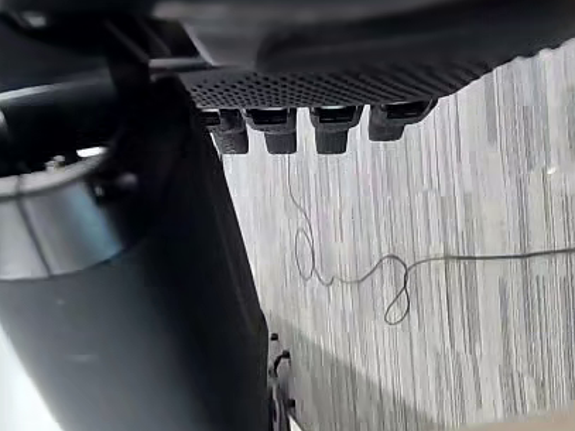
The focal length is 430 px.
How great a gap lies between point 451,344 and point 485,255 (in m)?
0.319

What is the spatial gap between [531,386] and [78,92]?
1.182m

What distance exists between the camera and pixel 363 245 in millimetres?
1746

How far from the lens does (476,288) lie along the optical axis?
1139 mm

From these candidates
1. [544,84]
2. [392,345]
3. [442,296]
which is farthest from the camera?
[392,345]

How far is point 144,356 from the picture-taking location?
5.4 cm

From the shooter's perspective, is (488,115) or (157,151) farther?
(488,115)

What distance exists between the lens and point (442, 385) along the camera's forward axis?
130.7 cm

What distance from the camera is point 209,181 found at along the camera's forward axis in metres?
0.060

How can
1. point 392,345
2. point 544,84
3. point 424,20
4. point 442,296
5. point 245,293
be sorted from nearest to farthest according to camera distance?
point 424,20, point 245,293, point 544,84, point 442,296, point 392,345

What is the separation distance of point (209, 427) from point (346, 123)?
0.089 metres

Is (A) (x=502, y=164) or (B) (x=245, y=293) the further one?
(A) (x=502, y=164)

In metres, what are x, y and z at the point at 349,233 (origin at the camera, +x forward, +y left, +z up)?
(1.860, -0.270, -0.082)

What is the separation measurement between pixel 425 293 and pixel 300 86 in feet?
4.541

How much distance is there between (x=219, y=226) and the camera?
0.203 ft

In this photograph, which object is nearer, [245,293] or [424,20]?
[424,20]

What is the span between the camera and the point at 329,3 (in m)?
0.045

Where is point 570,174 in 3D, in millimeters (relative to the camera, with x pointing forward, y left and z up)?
(864, -569, 82)

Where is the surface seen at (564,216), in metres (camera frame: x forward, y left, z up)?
(0.883, -0.571, -0.004)

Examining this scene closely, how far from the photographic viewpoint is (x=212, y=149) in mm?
65

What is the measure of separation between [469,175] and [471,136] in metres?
0.103

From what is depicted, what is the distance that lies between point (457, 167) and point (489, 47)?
1222 mm

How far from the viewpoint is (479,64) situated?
0.060 meters
